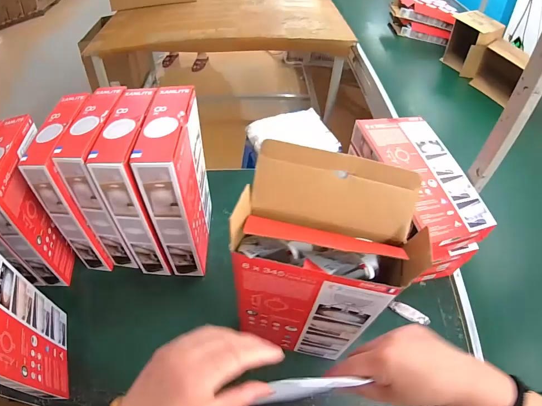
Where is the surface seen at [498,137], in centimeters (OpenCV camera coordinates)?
(42.9, -12.9, 53.2)

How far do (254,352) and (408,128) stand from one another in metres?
0.623

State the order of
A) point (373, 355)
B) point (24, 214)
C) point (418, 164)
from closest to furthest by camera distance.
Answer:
point (373, 355) → point (24, 214) → point (418, 164)

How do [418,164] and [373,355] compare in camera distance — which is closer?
[373,355]

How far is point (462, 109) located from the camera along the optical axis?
133.2 centimetres

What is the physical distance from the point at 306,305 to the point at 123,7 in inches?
75.79

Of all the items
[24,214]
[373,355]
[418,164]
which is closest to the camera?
[373,355]

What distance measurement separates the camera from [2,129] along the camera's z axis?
1.502 feet

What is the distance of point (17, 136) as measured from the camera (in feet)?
1.487

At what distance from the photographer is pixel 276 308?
43.5 cm

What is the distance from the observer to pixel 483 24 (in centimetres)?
121.3

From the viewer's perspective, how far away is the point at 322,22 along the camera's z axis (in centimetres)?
145.9

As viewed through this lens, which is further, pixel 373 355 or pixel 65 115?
pixel 65 115

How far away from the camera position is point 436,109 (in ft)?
4.596

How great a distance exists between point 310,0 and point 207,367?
1.947m

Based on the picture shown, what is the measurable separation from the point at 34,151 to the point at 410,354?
554mm

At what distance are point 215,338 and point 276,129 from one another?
1070 millimetres

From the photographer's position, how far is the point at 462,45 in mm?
1241

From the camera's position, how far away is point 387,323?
617mm

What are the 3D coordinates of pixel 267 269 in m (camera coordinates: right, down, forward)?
(-0.004, 0.071, 0.357)

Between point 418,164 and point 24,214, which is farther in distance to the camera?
point 418,164

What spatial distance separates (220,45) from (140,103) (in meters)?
1.022

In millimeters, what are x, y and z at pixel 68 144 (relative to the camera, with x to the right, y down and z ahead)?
(-299, -88, 434)
